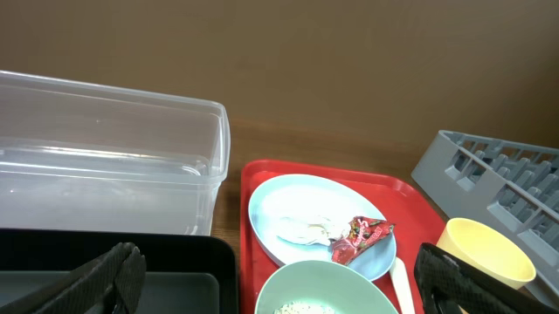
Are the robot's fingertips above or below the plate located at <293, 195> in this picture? The robot's fingertips appear below the plate located at <293, 195> in the picture.
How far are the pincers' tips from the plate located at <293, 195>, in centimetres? Estimated at 31.2 centimetres.
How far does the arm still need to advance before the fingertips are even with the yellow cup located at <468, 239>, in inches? 6.3 inches.
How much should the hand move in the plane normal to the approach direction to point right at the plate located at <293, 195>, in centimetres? The in-plane displacement from the gripper axis to the plate located at <293, 195> amounts to 2.0 centimetres to the right and 15.5 centimetres down.
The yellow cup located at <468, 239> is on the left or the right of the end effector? The yellow cup located at <468, 239>? right.
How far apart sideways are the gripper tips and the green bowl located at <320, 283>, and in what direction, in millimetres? For the green bowl located at <320, 283>: 41 millimetres to the right.
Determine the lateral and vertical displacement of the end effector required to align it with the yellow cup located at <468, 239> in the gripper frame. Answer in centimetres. The in-plane displacement from the gripper axis to the yellow cup located at <468, 239> amounts to 20.2 centimetres to the right and 13.8 centimetres down.
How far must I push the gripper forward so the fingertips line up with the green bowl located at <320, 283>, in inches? Looks like 4.9 inches.
